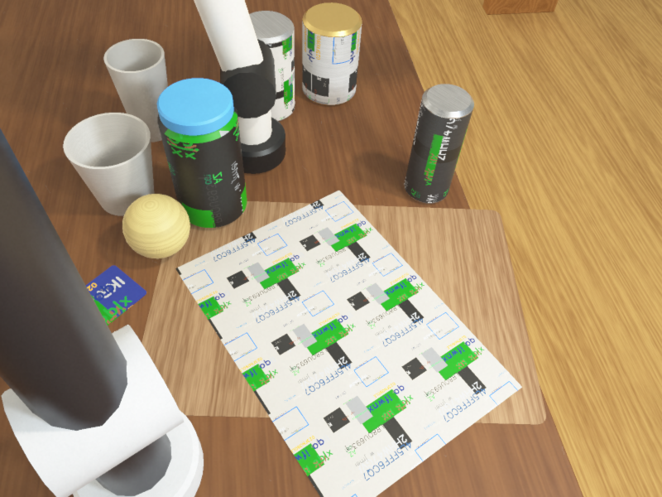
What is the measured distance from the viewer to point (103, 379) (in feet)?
1.02

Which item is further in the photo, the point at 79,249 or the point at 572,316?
the point at 572,316

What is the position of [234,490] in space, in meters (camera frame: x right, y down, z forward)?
(-0.079, 0.198, 0.464)

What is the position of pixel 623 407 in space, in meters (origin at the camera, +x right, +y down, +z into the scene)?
(0.607, 0.329, 1.178)

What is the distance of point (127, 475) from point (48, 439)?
0.09 metres

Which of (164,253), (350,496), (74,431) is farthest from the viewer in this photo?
(164,253)

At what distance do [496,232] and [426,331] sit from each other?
0.16 meters

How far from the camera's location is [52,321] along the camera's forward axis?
0.864 feet

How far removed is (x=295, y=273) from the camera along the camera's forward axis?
0.60m

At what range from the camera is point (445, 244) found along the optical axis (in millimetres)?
630

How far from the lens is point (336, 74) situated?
0.73 meters

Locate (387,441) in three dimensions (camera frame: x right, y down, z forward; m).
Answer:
(0.049, 0.168, 0.493)

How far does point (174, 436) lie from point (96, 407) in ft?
0.49

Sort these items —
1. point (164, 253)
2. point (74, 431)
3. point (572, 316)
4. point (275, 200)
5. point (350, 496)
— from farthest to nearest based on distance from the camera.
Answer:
point (572, 316), point (275, 200), point (164, 253), point (350, 496), point (74, 431)

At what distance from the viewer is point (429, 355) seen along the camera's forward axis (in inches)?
21.46

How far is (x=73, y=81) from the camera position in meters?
0.78

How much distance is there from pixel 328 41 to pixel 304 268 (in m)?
0.29

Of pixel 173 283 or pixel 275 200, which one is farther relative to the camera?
pixel 275 200

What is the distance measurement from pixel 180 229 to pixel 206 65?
1.134 feet

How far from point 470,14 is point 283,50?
1.66 m

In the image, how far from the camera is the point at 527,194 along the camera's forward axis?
154.1 cm

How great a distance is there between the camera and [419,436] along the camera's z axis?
1.631 feet

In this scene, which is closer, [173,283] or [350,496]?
[350,496]
